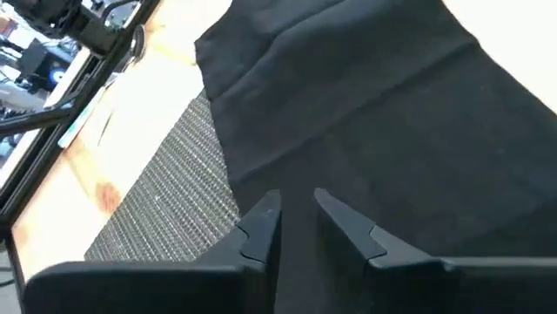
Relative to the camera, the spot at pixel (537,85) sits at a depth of 186 millimeters.
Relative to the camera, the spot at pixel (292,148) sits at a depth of 259 millimeters.
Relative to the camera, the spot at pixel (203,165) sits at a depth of 311 millimeters.
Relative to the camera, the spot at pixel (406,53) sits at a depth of 236 millimeters.
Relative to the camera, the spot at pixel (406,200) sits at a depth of 201 millimeters.
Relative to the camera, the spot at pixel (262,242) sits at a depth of 67 millimeters.
